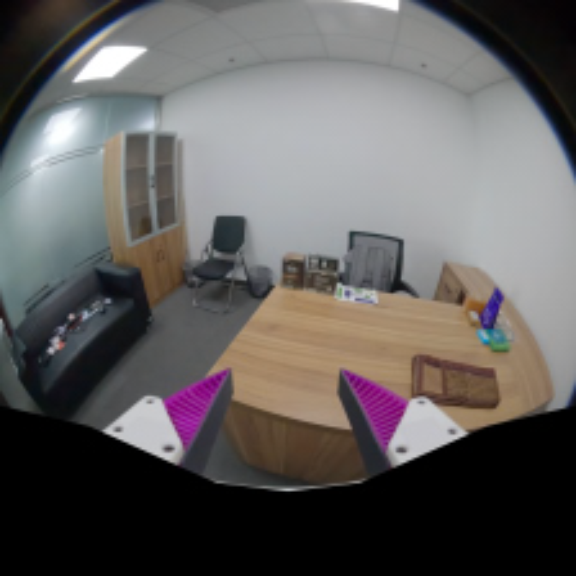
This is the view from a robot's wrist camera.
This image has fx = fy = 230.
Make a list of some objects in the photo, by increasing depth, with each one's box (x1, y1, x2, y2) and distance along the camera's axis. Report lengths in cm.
- brown cardboard box: [283, 252, 306, 280]; 98.0 cm
- brown cardboard box: [303, 270, 339, 296]; 99.1 cm
- brown cardboard box: [280, 273, 303, 291]; 102.5 cm
- wooden cabinet: [435, 265, 468, 306]; 133.8 cm
- gray backpack: [345, 244, 393, 293]; 138.8 cm
- black mesh office chair: [342, 231, 419, 298]; 149.8 cm
- wooden cabinet: [103, 134, 185, 306]; 170.3 cm
- black mesh office chair: [193, 216, 247, 314]; 221.5 cm
- black trash can: [247, 267, 273, 298]; 228.8 cm

